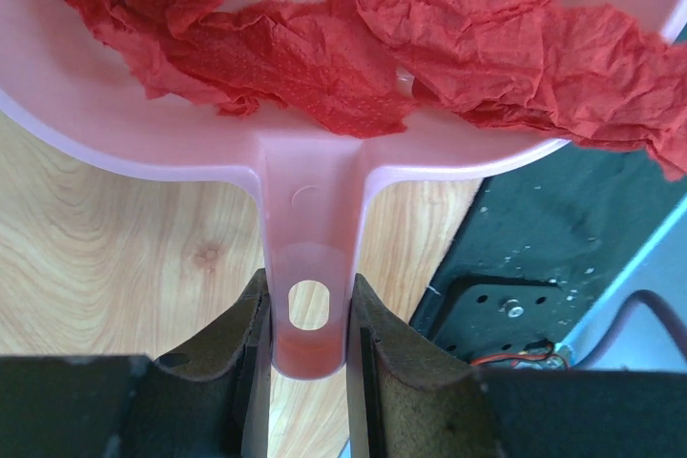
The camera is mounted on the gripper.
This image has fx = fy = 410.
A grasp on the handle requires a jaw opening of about 2.5 cm.
